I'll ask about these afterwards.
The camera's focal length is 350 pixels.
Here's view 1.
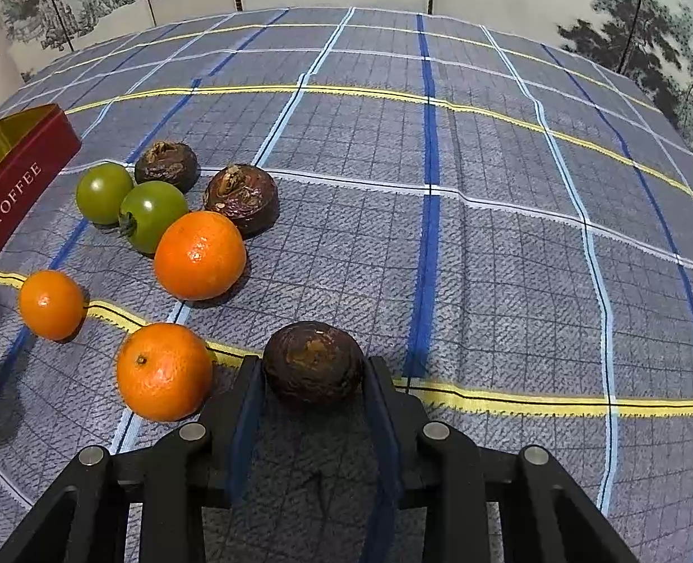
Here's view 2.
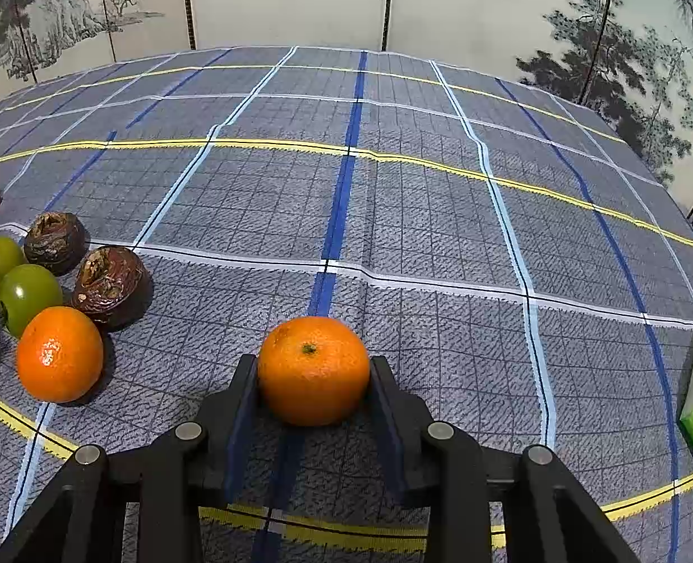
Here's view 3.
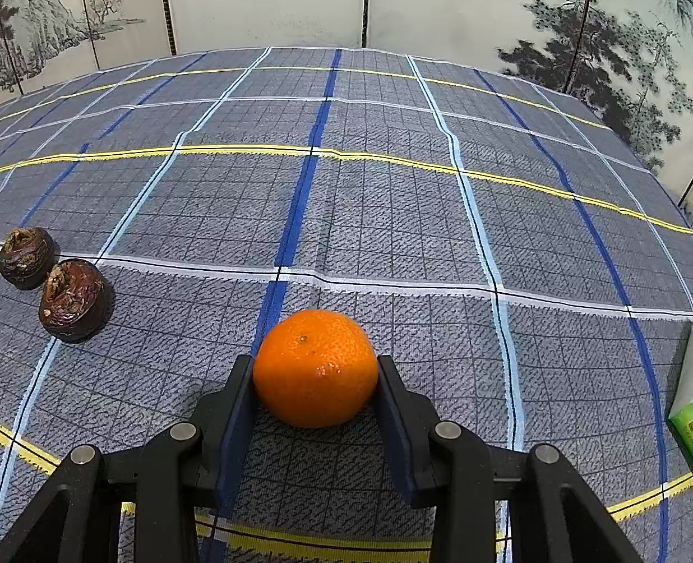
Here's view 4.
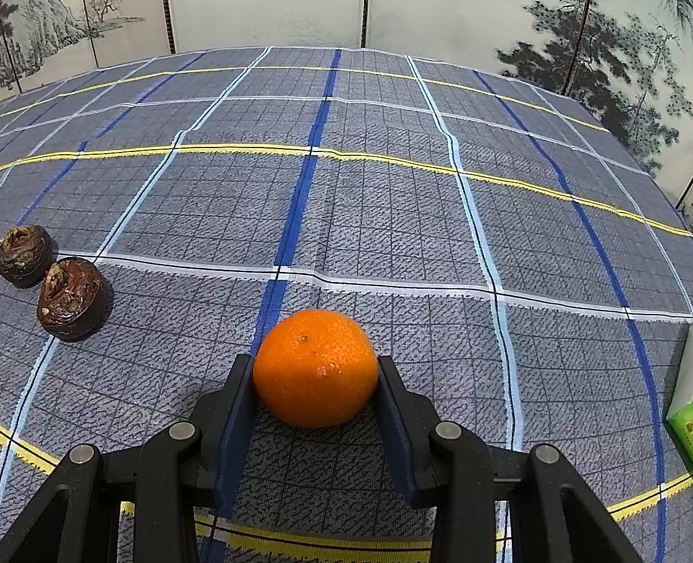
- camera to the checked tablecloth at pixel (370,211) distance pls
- It's roughly 18.8 centimetres from the lens.
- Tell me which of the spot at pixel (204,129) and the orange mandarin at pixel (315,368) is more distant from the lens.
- Looks like the spot at pixel (204,129).
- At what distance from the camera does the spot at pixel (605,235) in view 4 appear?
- About 20.4 centimetres from the camera.
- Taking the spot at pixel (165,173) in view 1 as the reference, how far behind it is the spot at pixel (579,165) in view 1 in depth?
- Approximately 4.1 centimetres.
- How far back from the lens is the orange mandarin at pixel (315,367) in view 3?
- 9.4 centimetres from the camera.
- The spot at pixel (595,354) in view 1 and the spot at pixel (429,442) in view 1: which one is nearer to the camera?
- The spot at pixel (429,442) in view 1, by the look of it.
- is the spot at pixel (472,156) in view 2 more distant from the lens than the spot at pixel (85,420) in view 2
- Yes.
